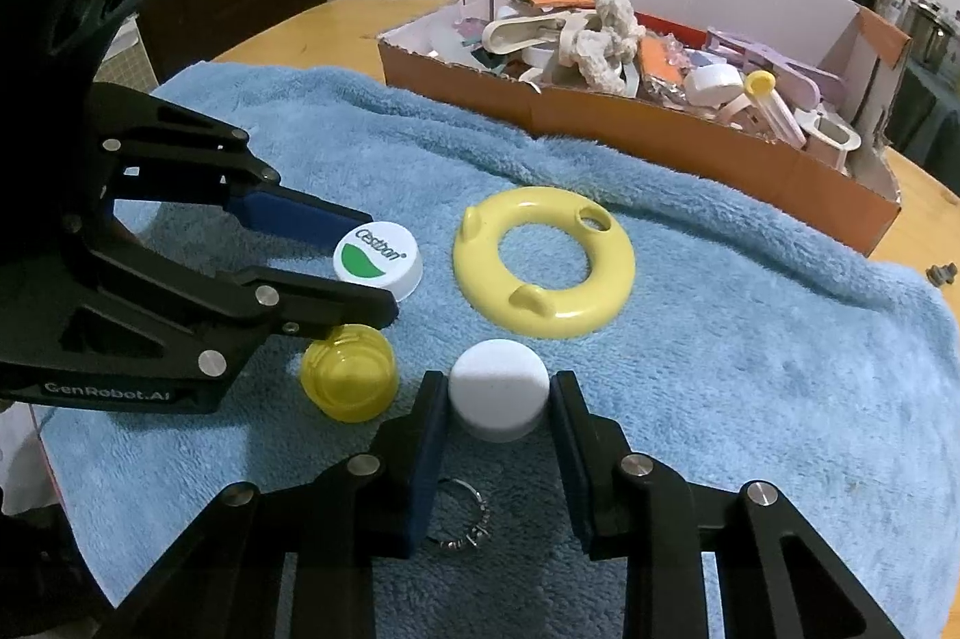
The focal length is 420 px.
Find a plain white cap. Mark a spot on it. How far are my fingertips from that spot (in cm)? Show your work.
Where the fingertips would meet: at (500, 392), depth ≈ 12.9 cm
Plain white cap: at (497, 396), depth ≈ 11.4 cm
Forward = object depth - fingertip depth = 11.4 - 12.9 = -1.5 cm
Right of the fingertips ≈ -0.1 cm
Down from the fingertips ≈ -0.3 cm
Distance = sqrt(forward^2 + right^2 + down^2) = sqrt((-1.5)^2 + (-0.1)^2 + (-0.3)^2) = 1.5 cm
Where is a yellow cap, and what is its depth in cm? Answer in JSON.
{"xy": [349, 380], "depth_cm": 11.8}
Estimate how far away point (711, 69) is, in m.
0.169
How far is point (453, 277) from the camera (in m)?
0.156
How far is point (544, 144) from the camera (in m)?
0.191
